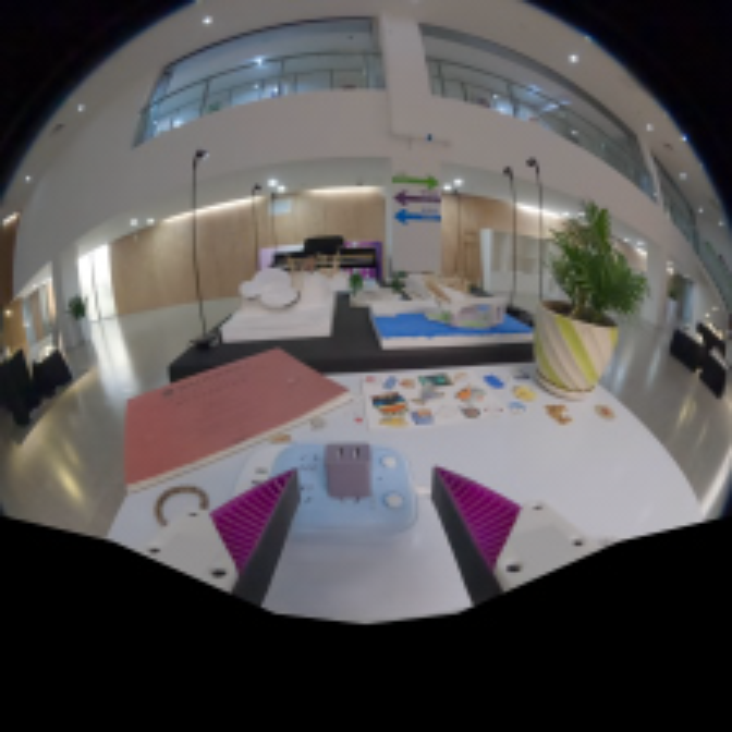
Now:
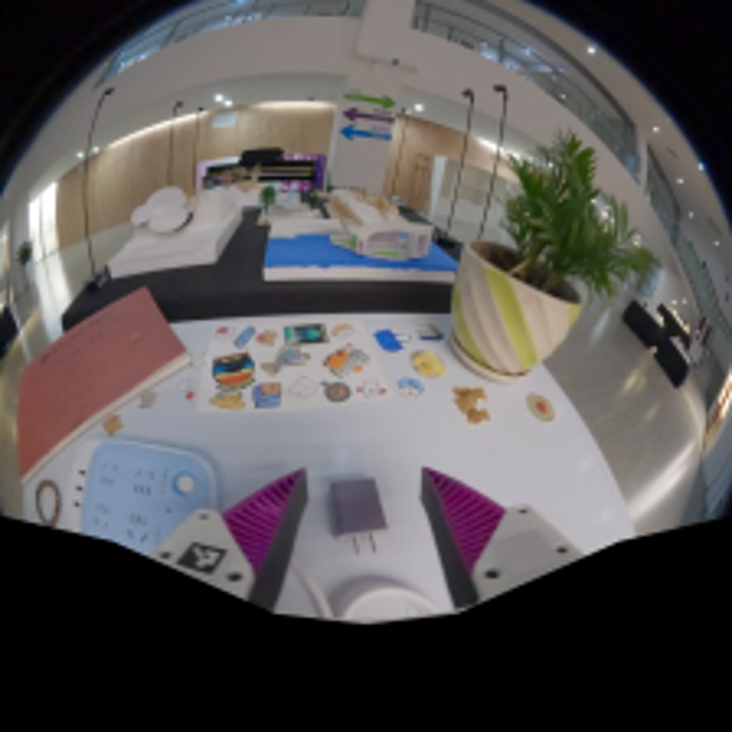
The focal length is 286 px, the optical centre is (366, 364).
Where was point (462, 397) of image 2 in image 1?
[552, 410]
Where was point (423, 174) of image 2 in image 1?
[472, 250]
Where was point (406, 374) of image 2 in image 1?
[512, 400]
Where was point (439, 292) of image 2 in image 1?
[517, 349]
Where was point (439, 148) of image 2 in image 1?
[483, 221]
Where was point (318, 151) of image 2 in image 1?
[374, 238]
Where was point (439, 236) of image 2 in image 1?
[507, 307]
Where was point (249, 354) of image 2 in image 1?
[399, 393]
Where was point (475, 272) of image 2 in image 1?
[548, 322]
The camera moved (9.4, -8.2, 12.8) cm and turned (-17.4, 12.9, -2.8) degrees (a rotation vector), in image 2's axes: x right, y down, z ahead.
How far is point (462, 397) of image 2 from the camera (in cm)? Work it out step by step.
In image 1: (552, 410)
Lens distortion: too large to triangulate
Depth by eye ≈ 33.8 cm
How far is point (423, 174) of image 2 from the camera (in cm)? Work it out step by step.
In image 1: (472, 250)
Lens distortion: too large to triangulate
Depth by eye ≈ 423.3 cm
